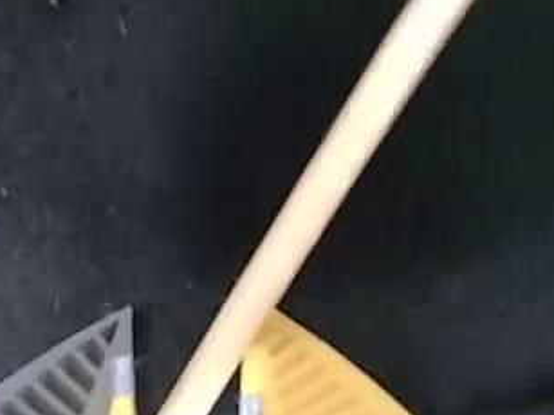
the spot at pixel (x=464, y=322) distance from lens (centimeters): 14.4
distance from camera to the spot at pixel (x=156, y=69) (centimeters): 11.9
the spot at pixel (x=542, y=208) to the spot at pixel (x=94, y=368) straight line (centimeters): 7.4
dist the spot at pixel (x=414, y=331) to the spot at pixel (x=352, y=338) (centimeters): 1.0
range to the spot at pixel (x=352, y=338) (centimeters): 14.4
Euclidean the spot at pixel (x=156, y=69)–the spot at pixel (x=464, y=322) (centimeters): 6.8
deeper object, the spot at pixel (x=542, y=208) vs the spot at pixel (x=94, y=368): spot at pixel (x=542, y=208)
